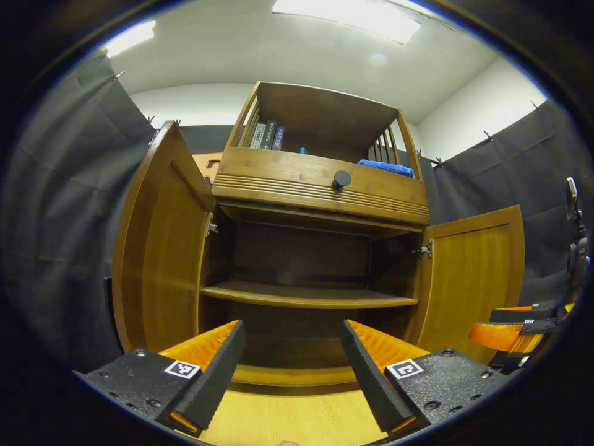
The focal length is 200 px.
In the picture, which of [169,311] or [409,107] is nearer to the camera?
[169,311]

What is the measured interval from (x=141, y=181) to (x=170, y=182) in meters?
0.058

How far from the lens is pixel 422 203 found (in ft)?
1.448

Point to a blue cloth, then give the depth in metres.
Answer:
(384, 167), 0.491 metres

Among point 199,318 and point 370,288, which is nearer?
point 199,318

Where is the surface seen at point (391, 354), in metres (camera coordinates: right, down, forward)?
(0.053, 0.082, 0.077)

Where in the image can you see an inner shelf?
(309, 296)

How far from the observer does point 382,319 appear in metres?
0.563

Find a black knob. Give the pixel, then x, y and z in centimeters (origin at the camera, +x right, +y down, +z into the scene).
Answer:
[341, 180], at (9.4, -10.1, 39.9)

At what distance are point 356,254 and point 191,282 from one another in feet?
2.046

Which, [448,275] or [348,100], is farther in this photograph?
[348,100]

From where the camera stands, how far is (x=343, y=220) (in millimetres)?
428

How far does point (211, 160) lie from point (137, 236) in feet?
3.149

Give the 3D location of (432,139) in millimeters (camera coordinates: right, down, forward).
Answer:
(1323, -938, 1446)

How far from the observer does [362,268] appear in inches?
29.52

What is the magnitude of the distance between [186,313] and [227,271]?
0.343m

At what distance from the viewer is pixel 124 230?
10.7 cm

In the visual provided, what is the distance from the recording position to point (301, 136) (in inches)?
34.54

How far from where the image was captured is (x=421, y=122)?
1.588 metres

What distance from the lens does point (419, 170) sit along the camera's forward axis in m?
0.487

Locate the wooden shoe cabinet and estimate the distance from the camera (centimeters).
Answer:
[320,192], 42.5 centimeters
